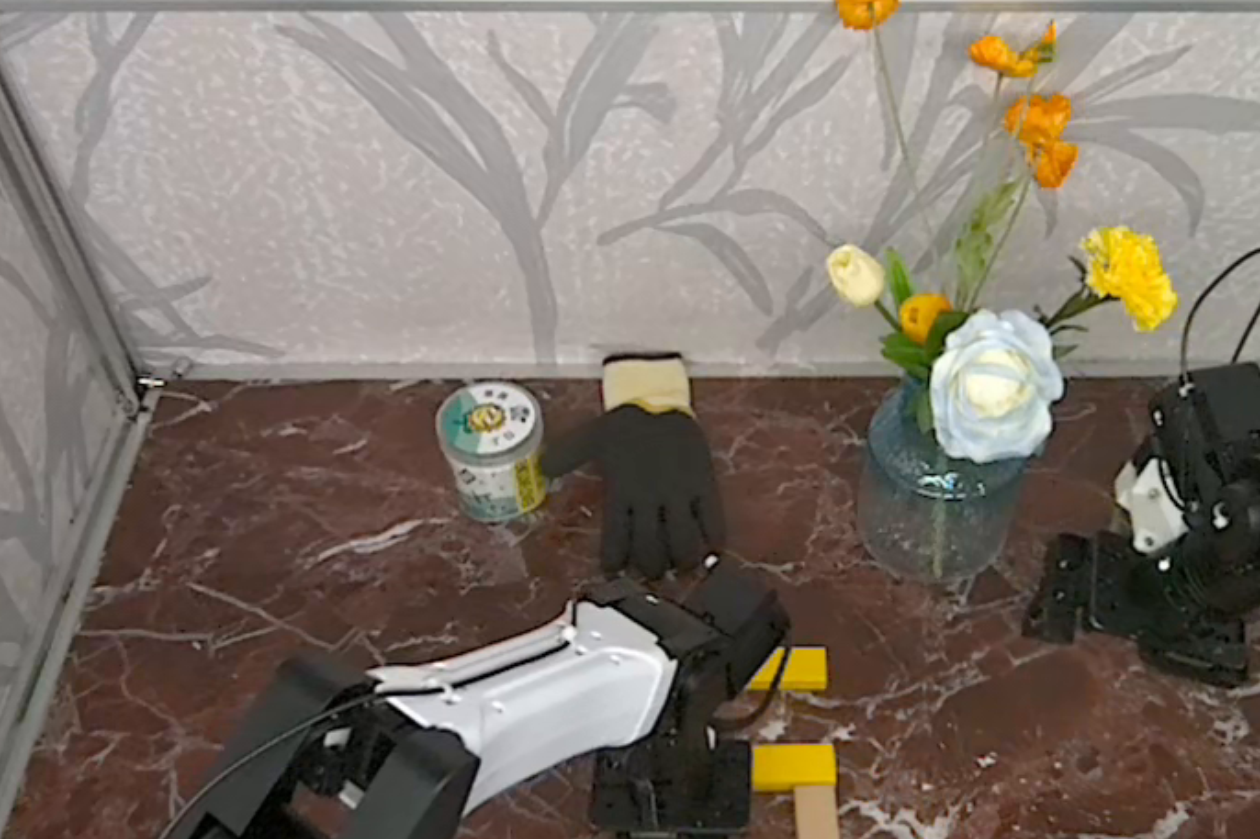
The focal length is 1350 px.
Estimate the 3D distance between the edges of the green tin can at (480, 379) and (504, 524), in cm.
12.1
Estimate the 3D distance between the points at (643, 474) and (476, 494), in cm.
14.4
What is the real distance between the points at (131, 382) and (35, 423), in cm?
11.7
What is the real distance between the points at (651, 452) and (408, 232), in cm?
28.1
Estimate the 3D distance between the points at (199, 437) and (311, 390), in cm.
10.6
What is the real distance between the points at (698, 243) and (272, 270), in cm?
37.5
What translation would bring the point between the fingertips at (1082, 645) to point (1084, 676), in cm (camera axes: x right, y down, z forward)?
3.9, 4.0, 13.8
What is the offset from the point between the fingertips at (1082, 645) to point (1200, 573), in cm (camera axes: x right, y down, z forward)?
2.2, -5.7, -15.6
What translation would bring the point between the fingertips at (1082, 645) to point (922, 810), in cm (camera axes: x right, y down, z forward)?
-9.7, 12.5, 6.3
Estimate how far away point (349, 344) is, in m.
1.253
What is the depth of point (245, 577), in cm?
109.7
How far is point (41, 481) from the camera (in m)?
1.143
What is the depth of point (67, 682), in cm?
103.4
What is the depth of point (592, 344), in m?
1.253
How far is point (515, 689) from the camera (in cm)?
59.8
